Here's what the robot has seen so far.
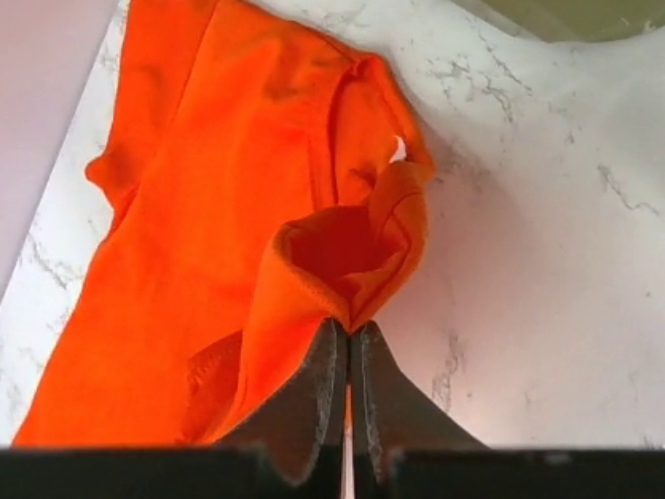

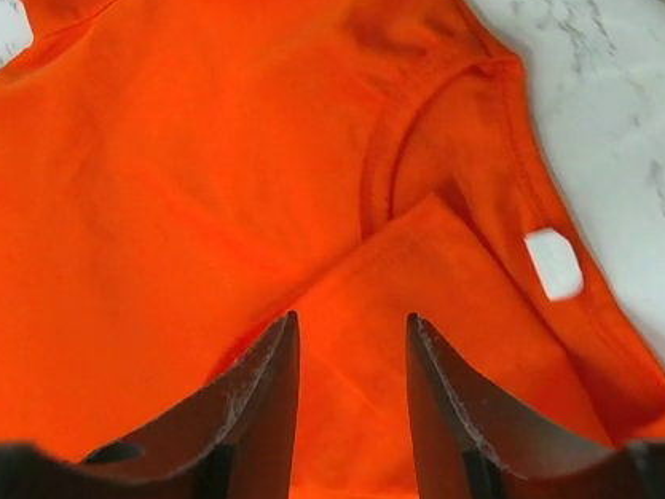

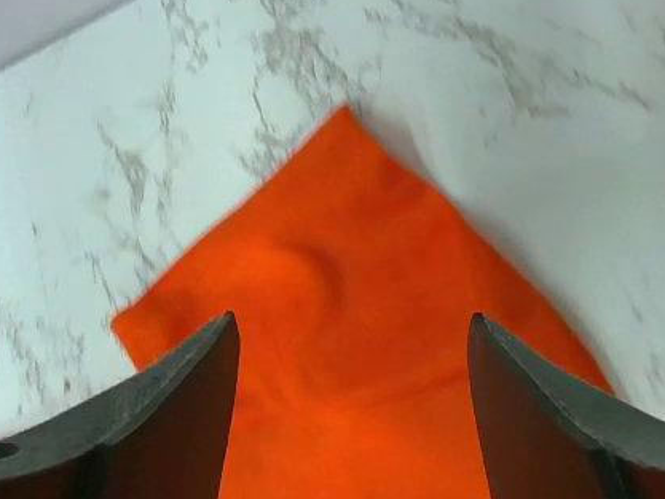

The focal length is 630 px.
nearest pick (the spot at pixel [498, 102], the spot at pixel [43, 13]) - the spot at pixel [498, 102]
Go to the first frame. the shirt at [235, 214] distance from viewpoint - 37.1 cm
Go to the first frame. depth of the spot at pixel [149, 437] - 44.6 cm
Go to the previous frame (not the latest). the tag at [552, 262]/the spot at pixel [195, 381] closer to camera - the tag at [552, 262]
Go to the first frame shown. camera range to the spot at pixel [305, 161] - 33.3 cm
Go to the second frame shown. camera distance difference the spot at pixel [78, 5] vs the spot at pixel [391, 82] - 7.7 cm
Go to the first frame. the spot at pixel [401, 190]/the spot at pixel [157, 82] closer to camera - the spot at pixel [401, 190]
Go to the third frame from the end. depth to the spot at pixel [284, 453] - 7.5 cm
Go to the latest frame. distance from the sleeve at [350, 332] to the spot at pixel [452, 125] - 9.1 cm
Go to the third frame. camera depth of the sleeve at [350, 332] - 24.7 cm
